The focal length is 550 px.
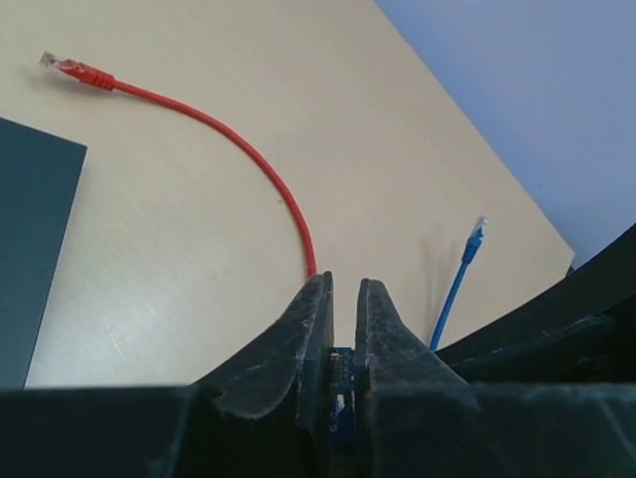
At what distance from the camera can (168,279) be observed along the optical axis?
340 mm

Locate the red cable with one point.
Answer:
(285,193)

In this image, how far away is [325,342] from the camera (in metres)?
0.107

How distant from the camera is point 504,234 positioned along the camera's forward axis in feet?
1.923

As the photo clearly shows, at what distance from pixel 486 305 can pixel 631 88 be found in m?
0.302

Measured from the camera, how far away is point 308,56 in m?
0.532

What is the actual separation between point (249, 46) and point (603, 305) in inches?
16.71

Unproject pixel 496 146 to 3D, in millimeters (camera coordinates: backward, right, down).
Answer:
(-681, 230, -119)

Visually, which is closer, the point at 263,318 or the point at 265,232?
the point at 263,318

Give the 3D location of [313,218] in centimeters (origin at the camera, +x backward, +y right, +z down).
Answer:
(-43.3, -0.3, -1.6)

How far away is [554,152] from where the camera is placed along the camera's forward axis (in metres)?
0.642

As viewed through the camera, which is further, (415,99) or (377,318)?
(415,99)

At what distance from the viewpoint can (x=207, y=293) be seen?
0.350 metres

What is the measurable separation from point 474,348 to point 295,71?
1.357 feet

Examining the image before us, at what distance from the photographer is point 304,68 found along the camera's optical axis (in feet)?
1.704

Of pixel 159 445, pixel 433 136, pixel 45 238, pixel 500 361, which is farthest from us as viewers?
pixel 433 136

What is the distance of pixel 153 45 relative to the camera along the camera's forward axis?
0.423 m

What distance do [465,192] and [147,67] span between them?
1.122 ft
